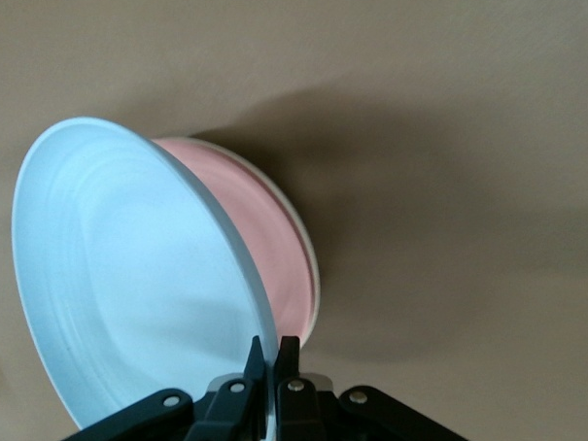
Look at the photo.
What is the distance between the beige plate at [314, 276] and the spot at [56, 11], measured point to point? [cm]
27.0cm

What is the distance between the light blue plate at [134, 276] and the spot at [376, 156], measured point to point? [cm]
15.6cm

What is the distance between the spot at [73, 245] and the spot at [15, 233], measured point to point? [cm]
3.0cm

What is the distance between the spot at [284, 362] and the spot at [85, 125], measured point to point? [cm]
13.3cm

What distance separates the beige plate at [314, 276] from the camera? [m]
0.246m

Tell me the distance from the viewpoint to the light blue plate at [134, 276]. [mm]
206mm

